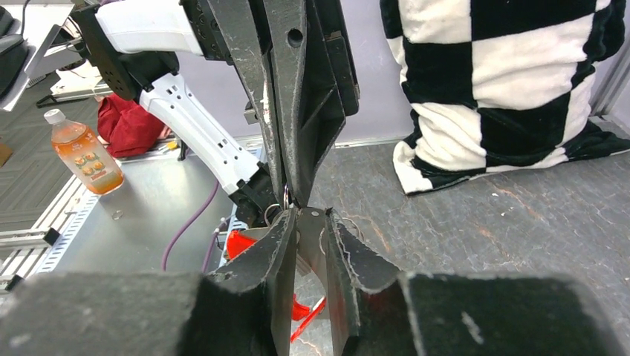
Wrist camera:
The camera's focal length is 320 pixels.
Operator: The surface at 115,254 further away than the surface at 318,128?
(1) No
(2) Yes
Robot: (2)
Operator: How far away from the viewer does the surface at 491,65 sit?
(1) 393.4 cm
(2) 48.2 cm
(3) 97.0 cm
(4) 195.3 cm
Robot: (2)
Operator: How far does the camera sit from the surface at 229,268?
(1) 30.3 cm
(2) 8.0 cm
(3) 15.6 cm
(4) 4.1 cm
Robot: (2)
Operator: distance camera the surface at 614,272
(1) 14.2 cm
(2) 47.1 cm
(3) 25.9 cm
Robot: (2)
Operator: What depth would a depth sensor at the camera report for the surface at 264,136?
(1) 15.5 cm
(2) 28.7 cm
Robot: (1)
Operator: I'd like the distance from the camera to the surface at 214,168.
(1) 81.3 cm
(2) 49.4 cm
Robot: (2)
